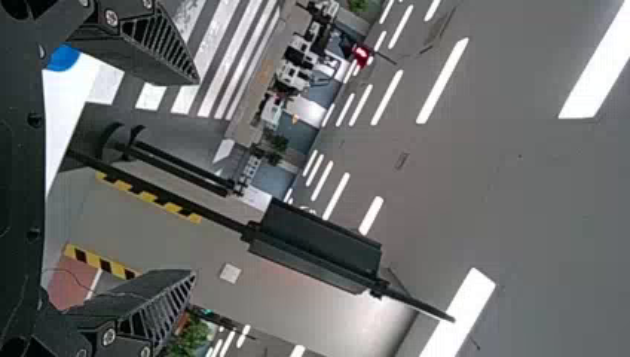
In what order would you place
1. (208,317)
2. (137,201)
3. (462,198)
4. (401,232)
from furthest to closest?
(208,317) > (401,232) > (462,198) > (137,201)

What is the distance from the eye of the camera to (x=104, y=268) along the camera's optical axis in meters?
2.255

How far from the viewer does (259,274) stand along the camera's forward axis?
2.363 m

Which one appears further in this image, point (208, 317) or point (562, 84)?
point (208, 317)

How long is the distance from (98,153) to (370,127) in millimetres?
4912

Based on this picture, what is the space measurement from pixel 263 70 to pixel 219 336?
19.966 feet

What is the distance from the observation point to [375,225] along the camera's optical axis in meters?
4.184

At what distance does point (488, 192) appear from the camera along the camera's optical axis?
98.51 inches

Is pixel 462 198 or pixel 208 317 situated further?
pixel 208 317

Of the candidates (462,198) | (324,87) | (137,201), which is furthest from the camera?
(324,87)

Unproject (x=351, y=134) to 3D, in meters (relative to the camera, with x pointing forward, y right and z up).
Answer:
(7.292, 0.806, 0.955)

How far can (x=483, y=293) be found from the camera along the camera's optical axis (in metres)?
2.059

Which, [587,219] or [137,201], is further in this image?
[137,201]

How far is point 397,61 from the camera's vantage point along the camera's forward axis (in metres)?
6.532

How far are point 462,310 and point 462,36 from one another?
3.620 m

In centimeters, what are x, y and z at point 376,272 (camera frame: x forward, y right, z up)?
(178.2, 33.8, -53.3)

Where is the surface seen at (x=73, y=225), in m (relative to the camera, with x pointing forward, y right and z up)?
(2.166, -1.645, -0.330)

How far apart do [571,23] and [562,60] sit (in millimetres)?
364

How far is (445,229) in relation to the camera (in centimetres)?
280.3

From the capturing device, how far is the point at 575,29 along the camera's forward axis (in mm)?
2398

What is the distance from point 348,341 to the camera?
2488mm

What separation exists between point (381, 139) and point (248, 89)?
8.425 feet

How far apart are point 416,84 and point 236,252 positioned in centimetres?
403.7
